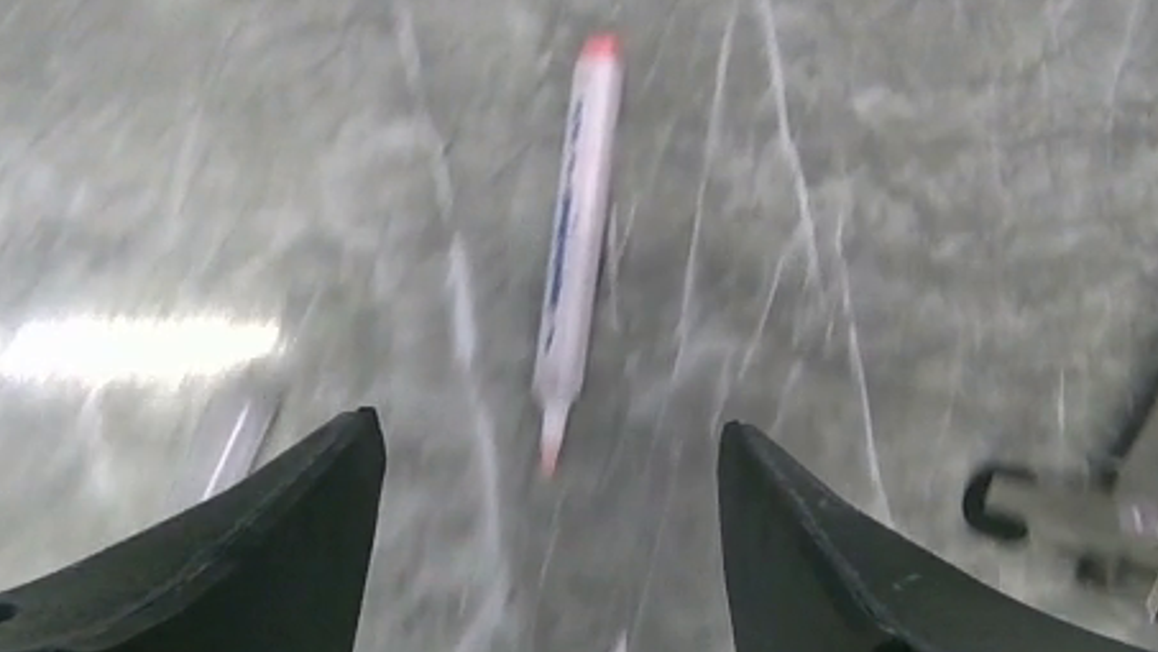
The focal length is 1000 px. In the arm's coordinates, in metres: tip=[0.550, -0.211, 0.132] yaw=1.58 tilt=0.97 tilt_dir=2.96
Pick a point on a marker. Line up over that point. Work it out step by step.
Marker: pixel (596, 85)
Where the gripper would land: (454, 417)
Error right in the picture: about 0.034 m
Error up in the picture: about 0.087 m
Picture right, in the arm's axes = (cos(yaw), sin(yaw)) = (cos(1.58), sin(1.58)) = (-0.009, 1.000)
Picture up, in the arm's axes = (-sin(yaw), cos(yaw)) = (-1.000, -0.009)
Move = error right * picture right + error up * picture up = 0.034 * (-0.009, 1.000) + 0.087 * (-1.000, -0.009) = (-0.087, 0.033) m
Target = tip + move = (0.550, -0.211) + (-0.087, 0.033) = (0.463, -0.178) m
Distance to move = sqrt((-0.087)^2 + 0.033^2) = 0.093 m
Lined up before moving (within 0.02 m)? 0.093 >= 0.02, so no
